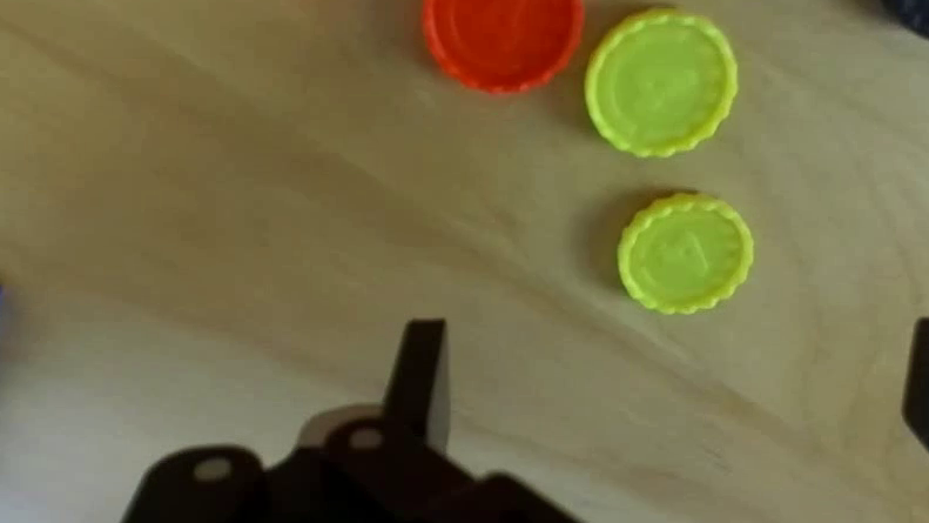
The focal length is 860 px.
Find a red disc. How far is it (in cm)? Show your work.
Location: (504, 13)
Edges: (419, 12), (583, 12)
Size in pixels = 583 - 419 = 164 px
Real size: about 3.2 cm
Depth = focal length * real size / size in pixels = 860 * 3.2 / 164 = 16.8 cm
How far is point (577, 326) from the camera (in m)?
0.223
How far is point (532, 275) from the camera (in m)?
0.213
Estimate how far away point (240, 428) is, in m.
0.236
